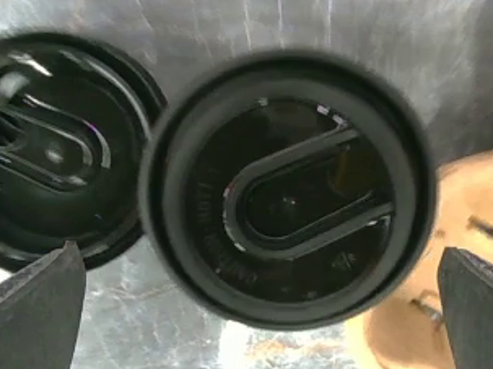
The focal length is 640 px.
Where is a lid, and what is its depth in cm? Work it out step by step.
Position in the image: (288, 195)
Opposite edges: (169, 267), (412, 112)
Size in pixels = √((412 − 169)² + (267 − 112)²) = 288 px
True size ≈ 8.5 cm
Distance = focal length × true size / size in pixels = 640 × 8.5 / 288 = 18.9 cm
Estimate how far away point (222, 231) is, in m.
0.183
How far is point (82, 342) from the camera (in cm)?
29.7
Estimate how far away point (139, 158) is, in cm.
23.3
